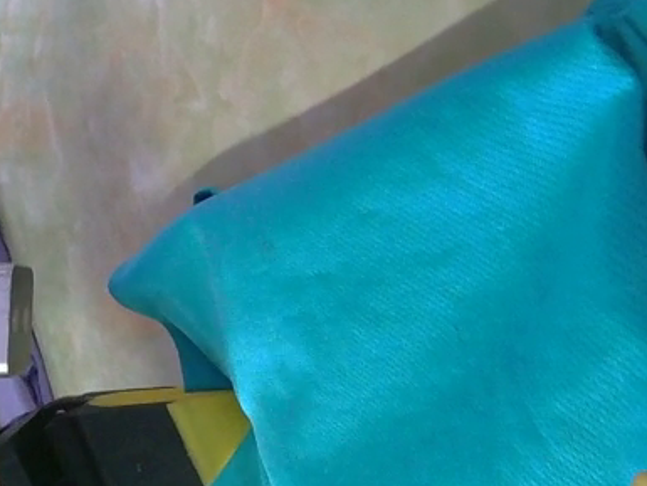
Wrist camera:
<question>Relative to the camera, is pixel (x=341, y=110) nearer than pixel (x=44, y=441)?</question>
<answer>yes</answer>
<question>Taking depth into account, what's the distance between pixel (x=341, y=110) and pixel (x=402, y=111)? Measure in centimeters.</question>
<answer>approx. 4 cm</answer>
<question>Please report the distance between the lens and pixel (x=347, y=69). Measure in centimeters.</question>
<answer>approx. 19 cm</answer>
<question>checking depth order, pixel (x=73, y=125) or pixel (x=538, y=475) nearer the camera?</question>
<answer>pixel (x=538, y=475)</answer>
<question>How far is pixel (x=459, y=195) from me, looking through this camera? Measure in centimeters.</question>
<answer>approx. 16 cm</answer>
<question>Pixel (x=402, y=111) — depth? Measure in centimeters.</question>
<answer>approx. 16 cm</answer>
